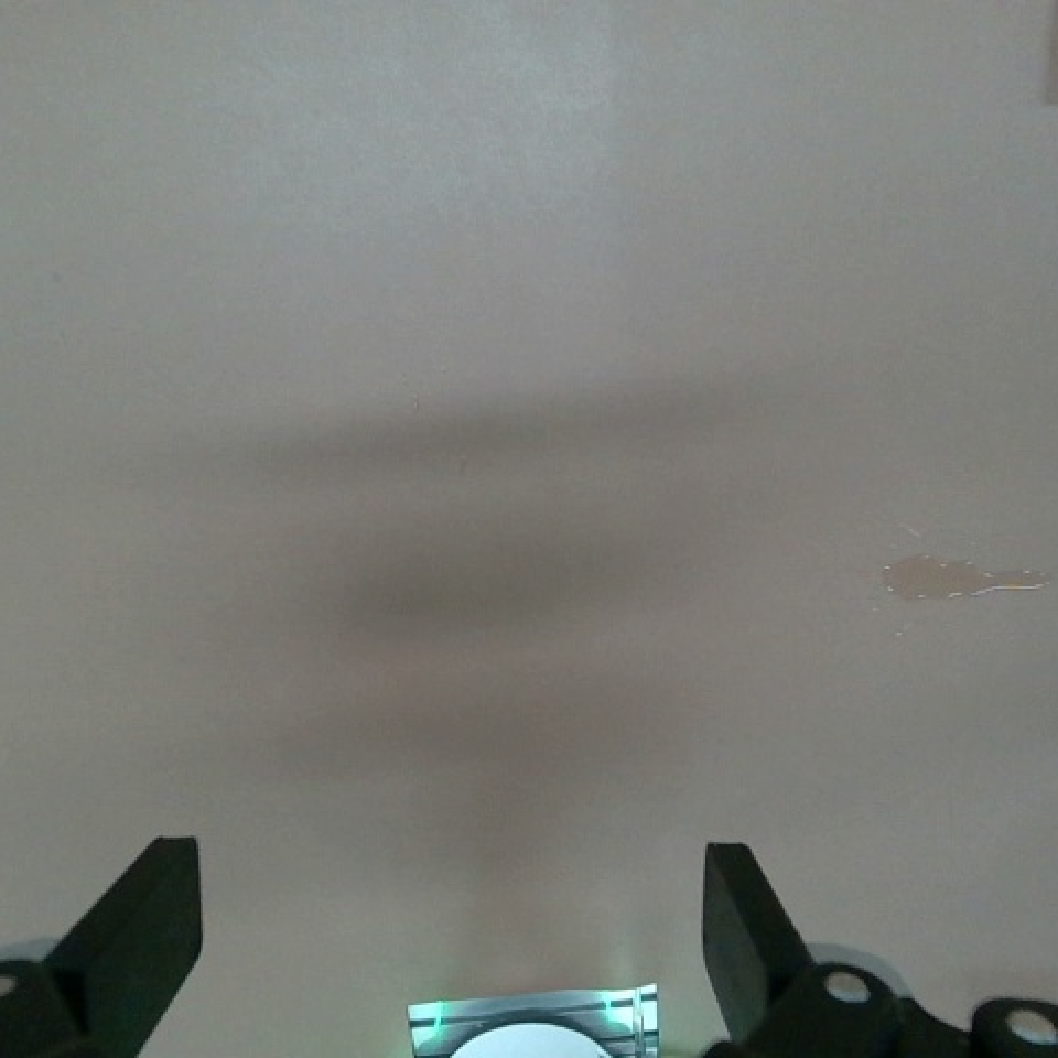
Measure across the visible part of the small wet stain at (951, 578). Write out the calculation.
Real size ~ 11.0 cm
Edge pixels: (884, 578), (1048, 578)
Size in pixels = 1048 - 884 = 164 px
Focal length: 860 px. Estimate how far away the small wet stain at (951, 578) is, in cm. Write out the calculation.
Depth = focal length * real size / size in pixels = 860 * 11.0 / 164 = 57.7 cm
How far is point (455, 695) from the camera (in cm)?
56.7
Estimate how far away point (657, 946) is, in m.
0.647
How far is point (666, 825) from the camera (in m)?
0.609
